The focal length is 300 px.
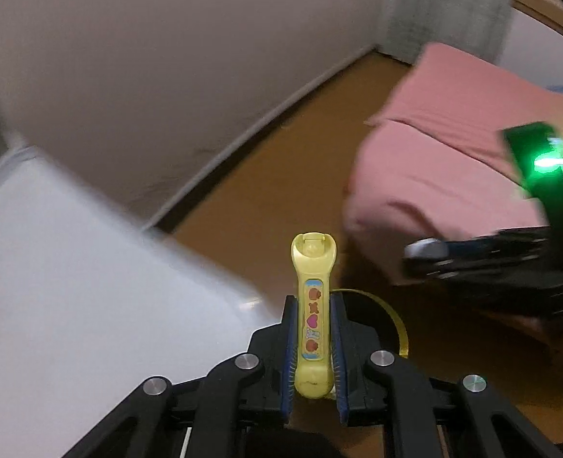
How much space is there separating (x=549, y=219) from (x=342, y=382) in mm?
123

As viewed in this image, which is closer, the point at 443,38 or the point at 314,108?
the point at 314,108

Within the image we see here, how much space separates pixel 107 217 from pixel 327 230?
0.873m

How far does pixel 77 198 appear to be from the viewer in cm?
20.9

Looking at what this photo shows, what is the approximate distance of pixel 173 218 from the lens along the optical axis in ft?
3.188

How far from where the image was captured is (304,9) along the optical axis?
1.055 meters

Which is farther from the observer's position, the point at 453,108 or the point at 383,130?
the point at 453,108

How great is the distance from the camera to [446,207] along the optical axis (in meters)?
0.491

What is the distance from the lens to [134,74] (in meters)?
0.575

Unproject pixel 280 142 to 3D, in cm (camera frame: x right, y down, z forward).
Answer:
(-0.7, -40.1, 133.9)

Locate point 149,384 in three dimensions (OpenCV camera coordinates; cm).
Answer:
(-3.8, 4.3, 7.0)

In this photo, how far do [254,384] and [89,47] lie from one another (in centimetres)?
66.6

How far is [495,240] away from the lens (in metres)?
0.187

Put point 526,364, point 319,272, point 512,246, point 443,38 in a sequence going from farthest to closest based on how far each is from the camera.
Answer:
point 443,38 > point 526,364 > point 512,246 > point 319,272

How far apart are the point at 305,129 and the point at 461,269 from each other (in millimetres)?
1374

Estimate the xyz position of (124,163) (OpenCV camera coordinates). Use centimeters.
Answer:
(-41.0, -16.8, 68.7)

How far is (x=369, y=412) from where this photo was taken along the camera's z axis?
6.4 cm

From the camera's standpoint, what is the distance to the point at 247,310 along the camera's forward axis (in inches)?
6.36

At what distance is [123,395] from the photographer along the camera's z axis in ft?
0.413

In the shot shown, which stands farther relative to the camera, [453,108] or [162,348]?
[453,108]

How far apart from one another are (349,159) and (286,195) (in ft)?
1.260

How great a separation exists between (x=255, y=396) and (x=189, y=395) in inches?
0.76

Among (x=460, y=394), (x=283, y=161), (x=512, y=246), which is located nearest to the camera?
(x=460, y=394)
